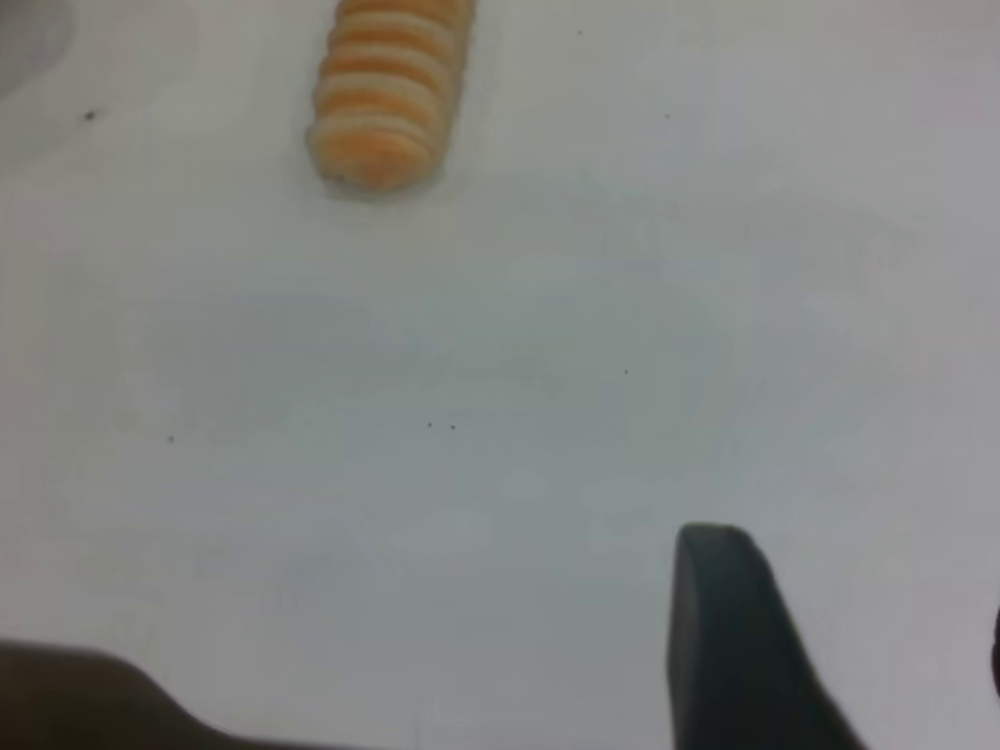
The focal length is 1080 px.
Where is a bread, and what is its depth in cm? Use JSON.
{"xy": [394, 50], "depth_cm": 47.7}
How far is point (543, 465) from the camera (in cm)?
43.5
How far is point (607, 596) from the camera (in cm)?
41.2
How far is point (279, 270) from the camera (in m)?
0.474
